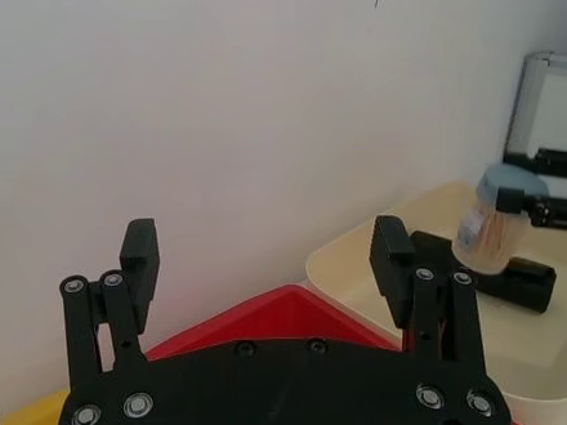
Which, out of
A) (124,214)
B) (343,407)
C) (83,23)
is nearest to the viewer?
(343,407)

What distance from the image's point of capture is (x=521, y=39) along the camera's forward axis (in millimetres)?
784

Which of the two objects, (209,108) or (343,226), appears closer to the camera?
(209,108)

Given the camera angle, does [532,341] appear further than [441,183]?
No

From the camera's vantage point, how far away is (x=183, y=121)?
40.5 centimetres

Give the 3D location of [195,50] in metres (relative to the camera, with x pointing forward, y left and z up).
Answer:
(0.389, 0.069, 0.127)

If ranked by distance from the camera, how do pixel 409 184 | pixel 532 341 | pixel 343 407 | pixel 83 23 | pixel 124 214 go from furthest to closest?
pixel 409 184 > pixel 532 341 > pixel 124 214 > pixel 83 23 > pixel 343 407

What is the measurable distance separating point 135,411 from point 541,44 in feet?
3.026

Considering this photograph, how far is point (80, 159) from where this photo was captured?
0.349m

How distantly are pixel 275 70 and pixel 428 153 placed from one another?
331 millimetres

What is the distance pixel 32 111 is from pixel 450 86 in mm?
549

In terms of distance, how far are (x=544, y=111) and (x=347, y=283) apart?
0.489 m

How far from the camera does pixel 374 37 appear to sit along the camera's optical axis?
1.775 feet

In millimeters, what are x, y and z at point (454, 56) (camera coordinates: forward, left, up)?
(668, -225, 207)

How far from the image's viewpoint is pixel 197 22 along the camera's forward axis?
1.252 feet

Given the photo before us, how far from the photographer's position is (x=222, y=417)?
108 millimetres

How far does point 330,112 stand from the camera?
21.44 inches

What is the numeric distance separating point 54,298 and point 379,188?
42.4 centimetres

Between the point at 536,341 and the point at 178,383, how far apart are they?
55.0 cm

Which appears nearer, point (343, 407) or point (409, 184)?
point (343, 407)

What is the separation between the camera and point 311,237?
605 mm

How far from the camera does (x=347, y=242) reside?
0.599m

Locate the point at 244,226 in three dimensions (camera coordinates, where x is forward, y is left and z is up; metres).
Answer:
(0.508, 0.040, -0.013)
